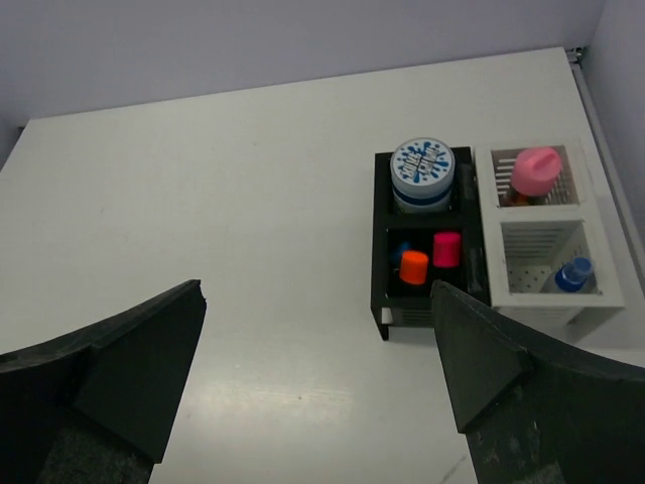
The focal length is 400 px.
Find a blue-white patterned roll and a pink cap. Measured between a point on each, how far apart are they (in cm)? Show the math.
Blue-white patterned roll: pixel (421, 163), depth ≈ 39.3 cm
Pink cap: pixel (538, 165), depth ≈ 37.9 cm
Difference in the image plane ≈ 11.0 cm
Depth difference = 39.3 - 37.9 = 1.4 cm
Distance = √(difference in the image plane² + depth difference²) = √(11.0² + 1.4²) = 11.1 cm
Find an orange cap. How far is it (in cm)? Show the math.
Pixel: (413, 272)
Opposite edges: (411, 284), (416, 251)
Span in pixels = √((416 - 411)² + (284 - 251)²) = 33 px
Actual span ≈ 3.5 cm
Distance from the camera = focal length × actual span / span in pixels = 400 × 3.5 / 33 = 42.4 cm
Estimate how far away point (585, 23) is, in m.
0.602
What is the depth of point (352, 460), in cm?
43.3
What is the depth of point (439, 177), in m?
0.382
